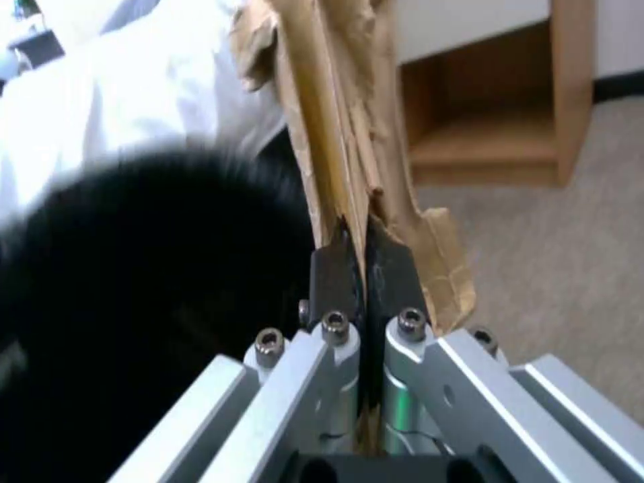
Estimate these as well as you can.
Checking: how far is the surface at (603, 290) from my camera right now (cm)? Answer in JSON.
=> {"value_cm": 52}
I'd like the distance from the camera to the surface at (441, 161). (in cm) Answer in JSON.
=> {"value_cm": 88}
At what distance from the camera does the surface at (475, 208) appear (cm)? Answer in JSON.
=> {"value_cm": 79}
